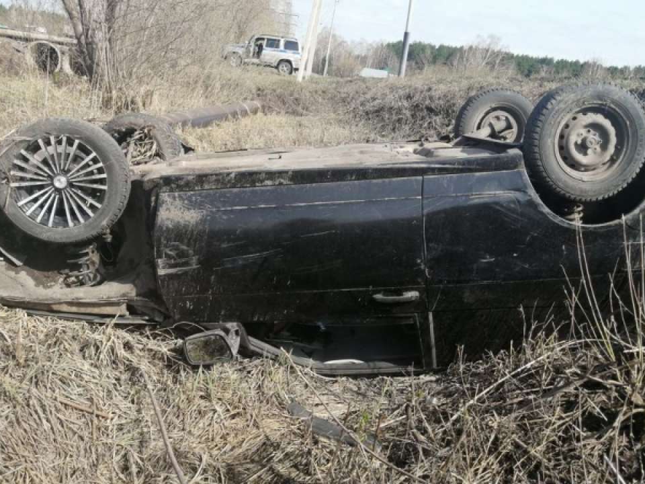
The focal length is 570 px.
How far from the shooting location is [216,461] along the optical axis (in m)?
2.68

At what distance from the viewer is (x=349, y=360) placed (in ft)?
10.5

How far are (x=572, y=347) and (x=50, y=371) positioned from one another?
2.71 metres

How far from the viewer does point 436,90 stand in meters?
13.0

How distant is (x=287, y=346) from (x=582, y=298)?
5.35 ft

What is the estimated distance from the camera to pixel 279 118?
13.1 meters

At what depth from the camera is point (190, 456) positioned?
8.80 ft

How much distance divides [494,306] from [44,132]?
2.54 metres

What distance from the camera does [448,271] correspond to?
9.11 ft

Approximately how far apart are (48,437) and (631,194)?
10.8ft

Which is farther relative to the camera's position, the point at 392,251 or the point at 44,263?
the point at 44,263

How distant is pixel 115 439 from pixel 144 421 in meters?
0.15

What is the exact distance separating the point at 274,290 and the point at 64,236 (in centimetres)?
119

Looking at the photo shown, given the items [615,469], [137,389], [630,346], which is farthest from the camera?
[137,389]

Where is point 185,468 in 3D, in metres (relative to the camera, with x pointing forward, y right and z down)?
(2.62, -0.62, 1.03)

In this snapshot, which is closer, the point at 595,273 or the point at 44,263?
the point at 595,273

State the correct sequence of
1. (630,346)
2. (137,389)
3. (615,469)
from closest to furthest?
(615,469)
(630,346)
(137,389)

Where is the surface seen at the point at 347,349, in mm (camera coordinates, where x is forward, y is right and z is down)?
(3413, 152, 643)

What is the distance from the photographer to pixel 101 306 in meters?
3.26

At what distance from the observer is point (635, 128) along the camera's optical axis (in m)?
2.82

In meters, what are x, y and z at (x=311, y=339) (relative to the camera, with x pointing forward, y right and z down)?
(3.48, -0.07, 0.60)

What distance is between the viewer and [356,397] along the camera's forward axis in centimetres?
304
